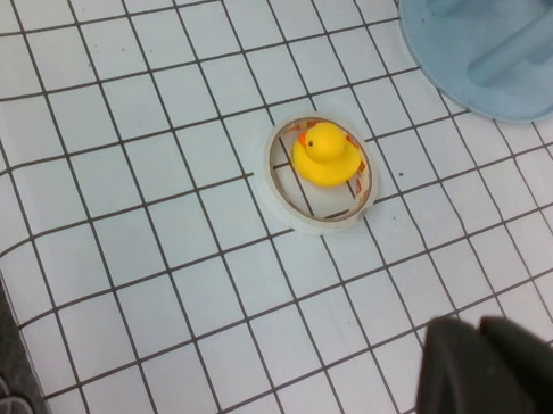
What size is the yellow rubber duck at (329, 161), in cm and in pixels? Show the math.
Real span ~ 4.7 cm
Edge pixels: (301, 133), (347, 178)
Span in pixels = sqrt((347 - 301)**2 + (178 - 133)**2) = 64 px
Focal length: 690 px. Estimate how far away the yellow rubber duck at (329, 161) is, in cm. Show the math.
Depth = focal length * real span / span in pixels = 690 * 4.7 / 64 = 50.7 cm
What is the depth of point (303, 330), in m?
0.464
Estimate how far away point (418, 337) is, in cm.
48.9
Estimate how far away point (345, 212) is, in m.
0.502
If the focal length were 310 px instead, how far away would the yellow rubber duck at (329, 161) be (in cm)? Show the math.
Depth = focal length * real span / span in pixels = 310 * 4.7 / 64 = 22.8 cm
